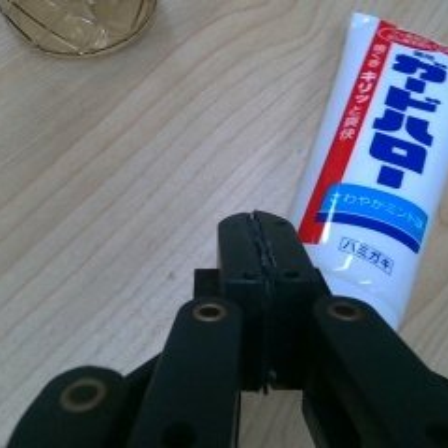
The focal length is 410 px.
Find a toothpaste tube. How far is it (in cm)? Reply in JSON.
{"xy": [374, 168], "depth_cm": 13.7}
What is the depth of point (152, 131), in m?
0.164
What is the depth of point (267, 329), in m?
0.079
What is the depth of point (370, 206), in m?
0.132
